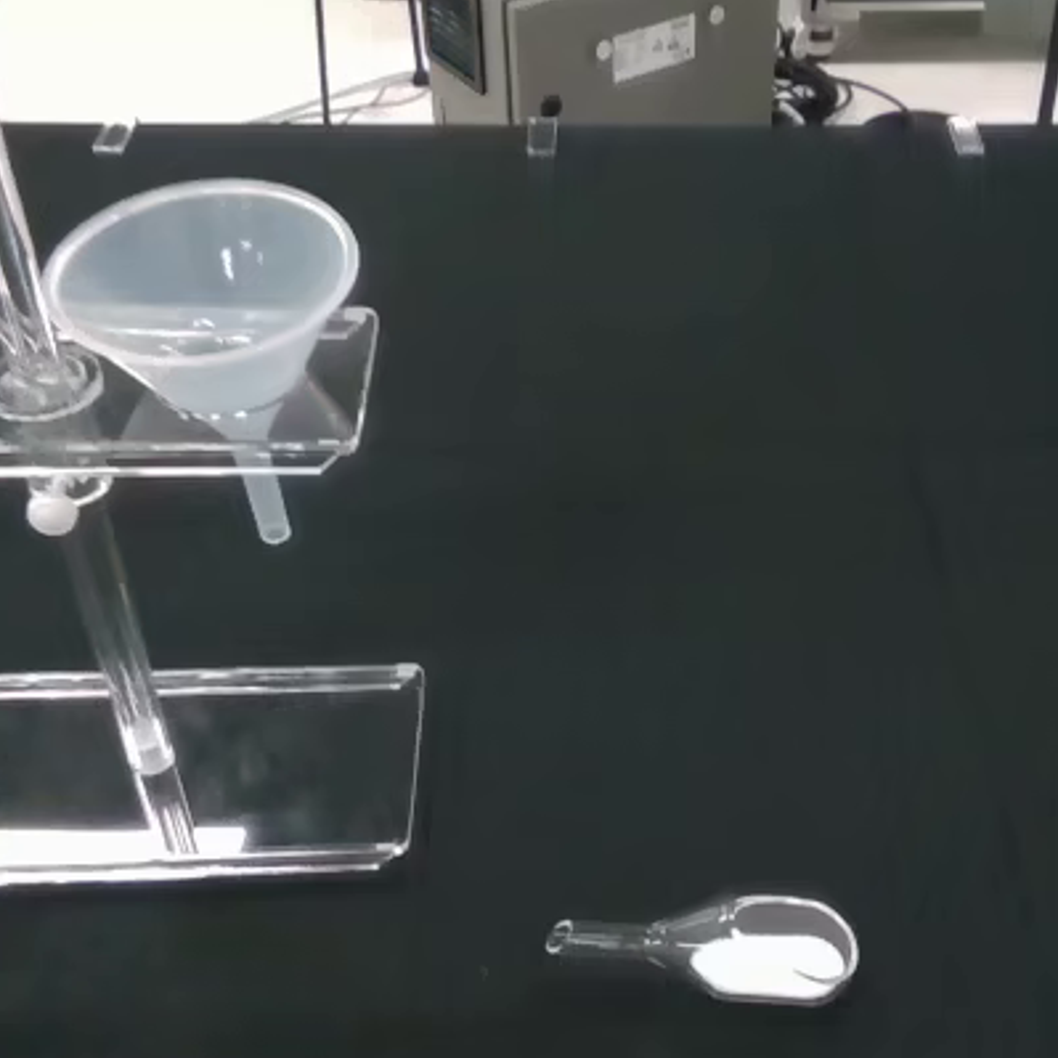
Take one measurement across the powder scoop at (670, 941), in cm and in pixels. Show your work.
Physical size ≈ 10.6 cm
Edges: (553, 932), (857, 956)
Size in the image = √((857 - 553)² + (956 - 932)²) = 305 px
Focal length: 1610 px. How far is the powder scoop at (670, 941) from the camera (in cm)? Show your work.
Depth = focal length × physical size / size in the image = 1610 × 10.6 / 305 = 56.0 cm
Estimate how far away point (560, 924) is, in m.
0.57
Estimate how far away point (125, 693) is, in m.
0.58
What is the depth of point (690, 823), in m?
0.61
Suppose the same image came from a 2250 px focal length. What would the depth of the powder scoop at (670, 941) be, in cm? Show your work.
Depth = focal length × physical size / size in the image = 2250 × 10.6 / 305 = 78.2 cm
